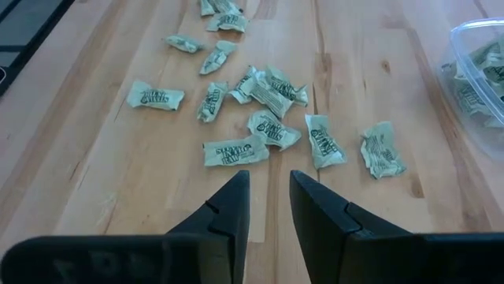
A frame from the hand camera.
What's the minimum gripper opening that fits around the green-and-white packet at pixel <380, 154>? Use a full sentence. Edge to edge, the green-and-white packet at pixel <380, 154> spans 3.1 cm.
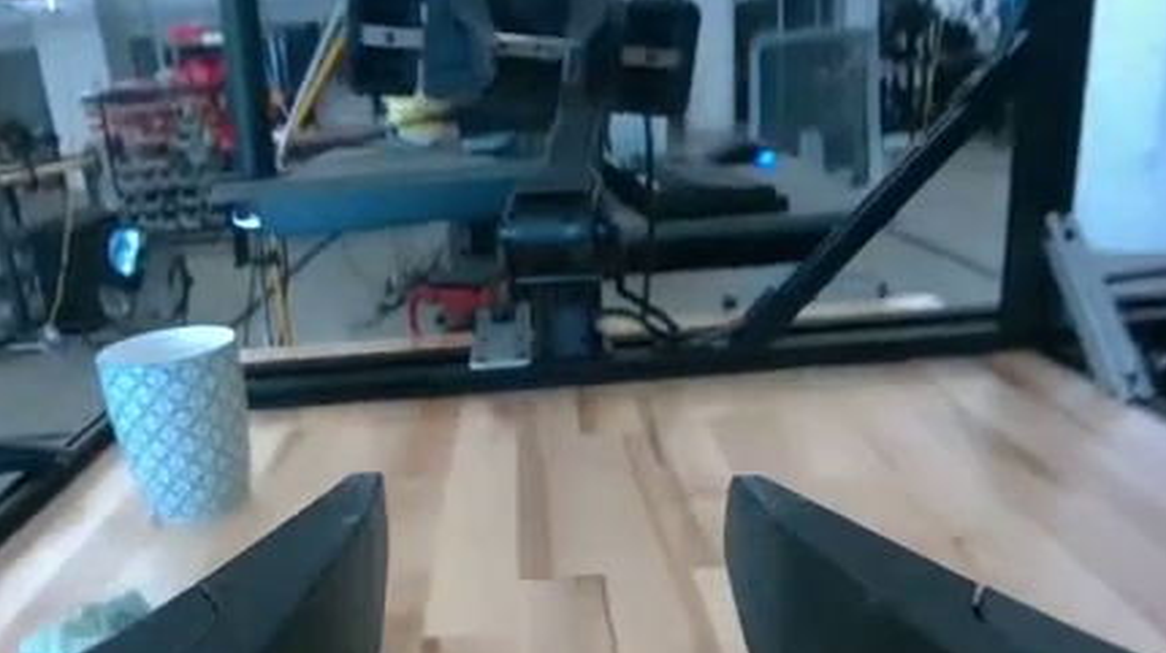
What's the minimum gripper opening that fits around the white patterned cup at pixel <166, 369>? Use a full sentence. Edge to edge, the white patterned cup at pixel <166, 369> spans 7.5 cm.
